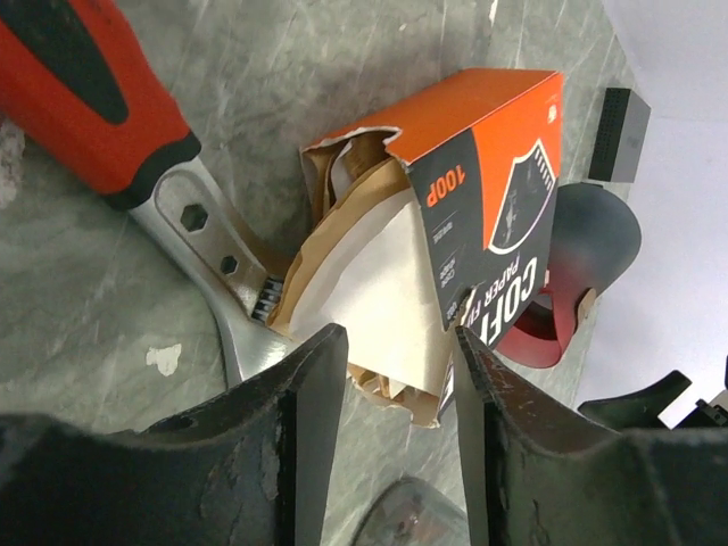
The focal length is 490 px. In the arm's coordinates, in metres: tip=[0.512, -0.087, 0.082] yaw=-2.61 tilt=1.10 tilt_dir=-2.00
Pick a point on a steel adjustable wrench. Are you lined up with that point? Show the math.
Steel adjustable wrench: pixel (46, 54)
Going straight down, the gripper lands at: (273, 295)
Offset right in the image ≈ -0.058 m
Offset up in the image ≈ 0.075 m
Image right, in the arm's axes = (cos(yaw), sin(yaw)) = (cos(-2.61), sin(-2.61)) = (-0.862, -0.507)
Image up, in the arm's axes = (-sin(yaw), cos(yaw)) = (0.507, -0.862)
Move = offset right × image right + offset up × image up = -0.058 × (-0.862, -0.507) + 0.075 × (0.507, -0.862) = (0.088, -0.035) m
Target = tip + move = (0.512, -0.087) + (0.088, -0.035) = (0.600, -0.122) m
Distance to move = √(0.088² + (-0.035)²) = 0.095 m
Lined up (within 0.02 m)? 0.095 ≥ 0.02, so no
